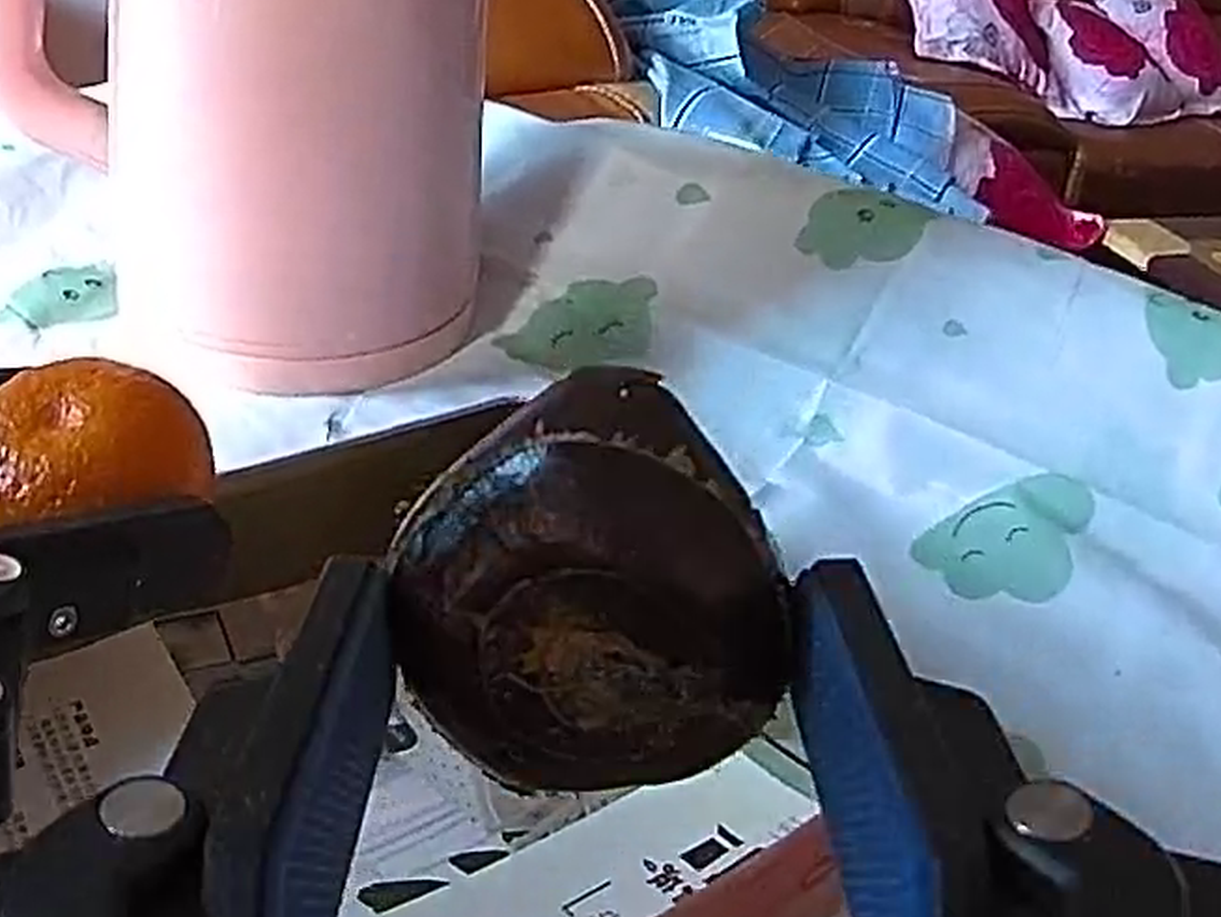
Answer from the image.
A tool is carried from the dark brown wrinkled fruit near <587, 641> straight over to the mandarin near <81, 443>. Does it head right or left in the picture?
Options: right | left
left

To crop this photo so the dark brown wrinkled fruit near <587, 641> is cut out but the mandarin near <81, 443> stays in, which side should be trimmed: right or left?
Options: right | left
right

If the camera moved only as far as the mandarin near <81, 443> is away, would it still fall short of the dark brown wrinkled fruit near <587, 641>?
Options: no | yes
no

